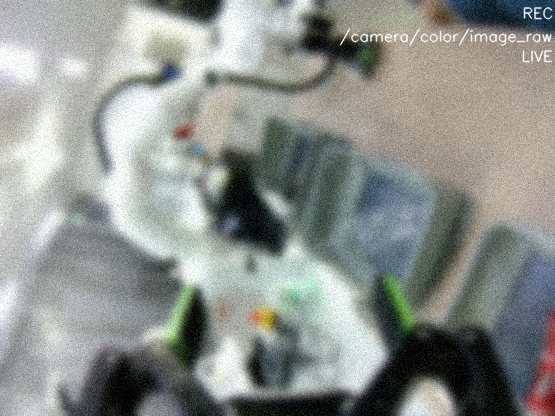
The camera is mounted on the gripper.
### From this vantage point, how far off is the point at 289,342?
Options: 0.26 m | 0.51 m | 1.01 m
1.01 m

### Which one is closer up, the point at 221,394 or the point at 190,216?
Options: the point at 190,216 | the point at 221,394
the point at 221,394

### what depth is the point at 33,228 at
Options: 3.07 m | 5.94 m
3.07 m

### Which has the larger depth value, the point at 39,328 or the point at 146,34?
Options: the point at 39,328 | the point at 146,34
the point at 146,34

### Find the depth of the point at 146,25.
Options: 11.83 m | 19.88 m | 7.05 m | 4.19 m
4.19 m

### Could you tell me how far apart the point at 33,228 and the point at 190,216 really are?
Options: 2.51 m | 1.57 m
2.51 m

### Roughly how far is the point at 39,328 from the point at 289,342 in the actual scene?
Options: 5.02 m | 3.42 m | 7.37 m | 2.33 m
3.42 m

